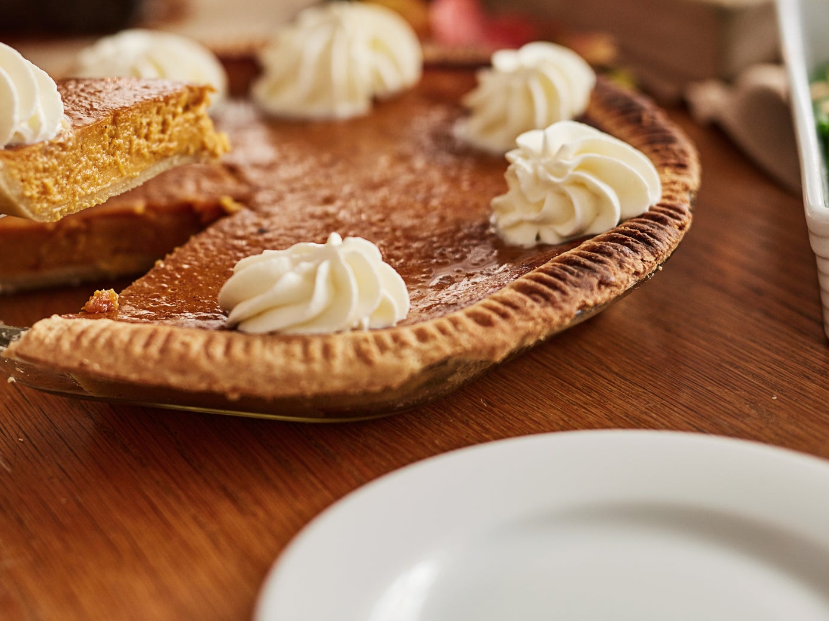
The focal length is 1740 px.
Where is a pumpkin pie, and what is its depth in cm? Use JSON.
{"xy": [412, 231], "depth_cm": 53.9}
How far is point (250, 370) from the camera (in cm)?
44.9
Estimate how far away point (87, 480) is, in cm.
47.5
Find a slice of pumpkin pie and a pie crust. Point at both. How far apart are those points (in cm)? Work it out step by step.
Slice of pumpkin pie: at (16, 130), depth ≈ 50.0 cm
Pie crust: at (381, 351), depth ≈ 45.3 cm
Gap across the image ≈ 11.6 cm
Depth gap = 50.0 − 45.3 = 4.7 cm
Distance = √(gap across the image² + depth gap²) = √(11.6² + 4.7²) = 12.5 cm
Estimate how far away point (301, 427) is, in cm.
48.8
